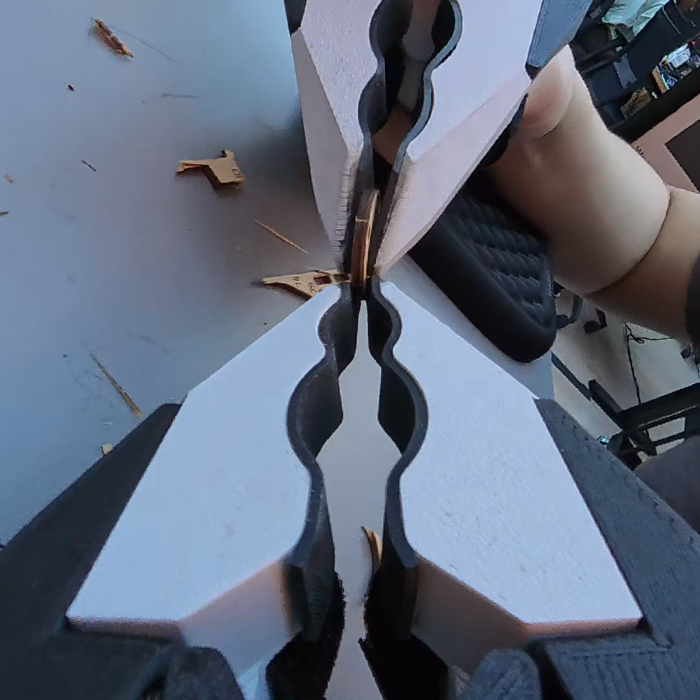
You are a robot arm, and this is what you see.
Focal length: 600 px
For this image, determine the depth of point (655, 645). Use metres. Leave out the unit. 0.062
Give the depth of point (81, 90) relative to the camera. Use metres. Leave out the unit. 0.168
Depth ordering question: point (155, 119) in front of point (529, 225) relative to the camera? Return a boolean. true
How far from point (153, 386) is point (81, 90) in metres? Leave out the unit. 0.089
